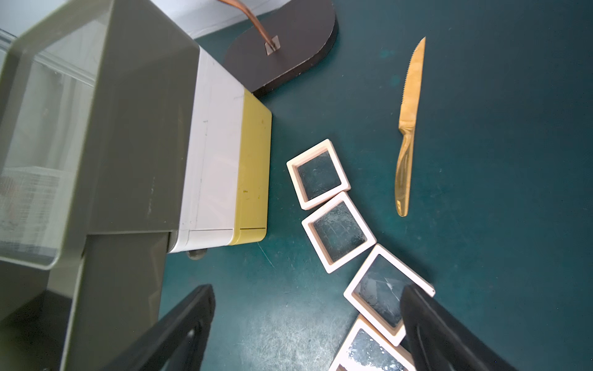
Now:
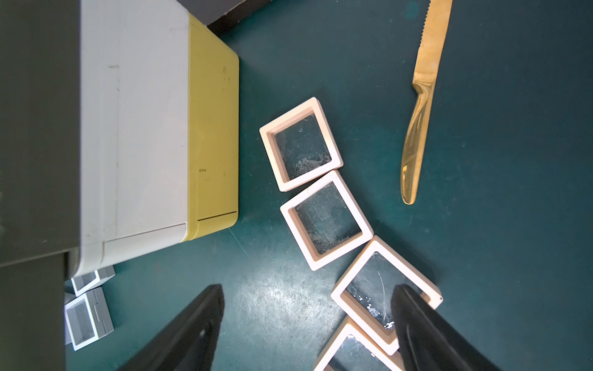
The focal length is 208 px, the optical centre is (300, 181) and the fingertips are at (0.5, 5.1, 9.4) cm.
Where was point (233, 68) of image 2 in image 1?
[267, 121]
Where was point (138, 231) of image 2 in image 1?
[206, 228]
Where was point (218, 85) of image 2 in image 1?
[258, 132]
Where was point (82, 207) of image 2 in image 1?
[182, 205]
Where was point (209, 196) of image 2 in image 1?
[248, 212]
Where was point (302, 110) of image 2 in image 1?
[318, 148]
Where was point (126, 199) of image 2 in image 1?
[202, 204]
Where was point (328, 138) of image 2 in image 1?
[339, 168]
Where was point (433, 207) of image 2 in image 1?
[422, 219]
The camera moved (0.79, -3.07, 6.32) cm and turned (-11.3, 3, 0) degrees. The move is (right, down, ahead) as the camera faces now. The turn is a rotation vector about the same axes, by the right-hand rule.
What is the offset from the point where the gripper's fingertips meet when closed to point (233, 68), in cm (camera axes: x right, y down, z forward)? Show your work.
In image 1: (267, 121)
Lens distortion: small
Without the rotation = (267, 121) rotated by (11.3, -3, 0) degrees = (252, 72)
Shift in x = 252 - 233 = 19 px
Pixels from centre = 252 - 300 = -48 px
Depth = (focal length * move right - pixels from centre * move ahead) / shift = (208 * 0.79 - (-48) * 6.32) / 19 = (164.32 - (-303.36)) / 19 = 467.68 / 19 = 24.6 cm
Right of the camera: about -8.0 cm
Down from the camera: about -12.5 cm
Offset = (right, down, depth) - fingertips = (-8.0, -12.5, 24.6) - (0.5, 5.1, 9.4) = (-8.5, -17.6, 15.2) cm
Between the fingers? no
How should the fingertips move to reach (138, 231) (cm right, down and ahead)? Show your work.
In image 1: (206, 228)
Lens distortion: small
Without the rotation = (206, 228) rotated by (11.3, -3, 0) degrees = (195, 187)
Shift in x = 195 - 138 = 57 px
Pixels from centre = 195 - 300 = -105 px
Depth = (focal length * move right - pixels from centre * move ahead) / shift = (208 * 0.79 - (-105) * 6.32) / 57 = (164.32 - (-663.6)) / 57 = 827.92 / 57 = 14.5 cm
Right of the camera: about -11.3 cm
Down from the camera: about 3.3 cm
Offset = (right, down, depth) - fingertips = (-11.3, 3.3, 14.5) - (0.5, 5.1, 9.4) = (-11.8, -1.8, 5.1) cm
Between the fingers? no
